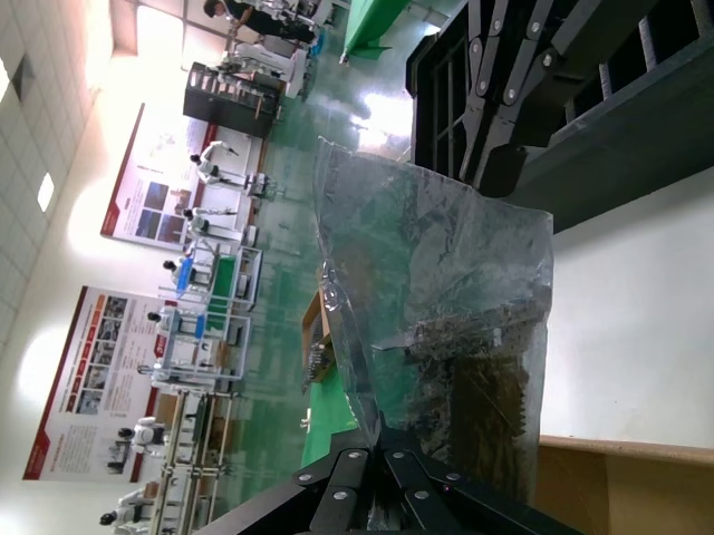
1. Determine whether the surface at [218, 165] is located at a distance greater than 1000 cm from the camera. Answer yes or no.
no
